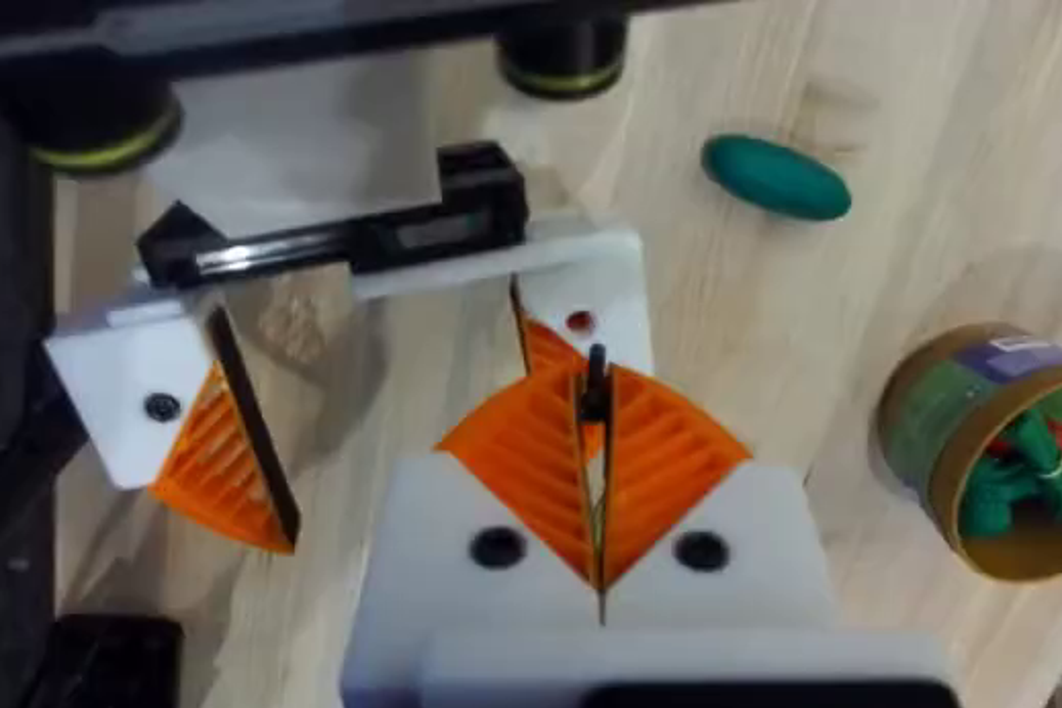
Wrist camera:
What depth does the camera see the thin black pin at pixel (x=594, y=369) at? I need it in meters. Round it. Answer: approximately 0.19 m
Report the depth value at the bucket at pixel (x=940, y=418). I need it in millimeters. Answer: approximately 435 mm
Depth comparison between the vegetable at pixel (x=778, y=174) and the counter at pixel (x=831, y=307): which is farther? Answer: the counter
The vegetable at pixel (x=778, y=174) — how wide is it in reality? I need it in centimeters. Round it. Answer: approximately 3 cm
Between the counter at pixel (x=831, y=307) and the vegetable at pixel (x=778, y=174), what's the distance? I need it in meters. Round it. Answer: approximately 0.11 m
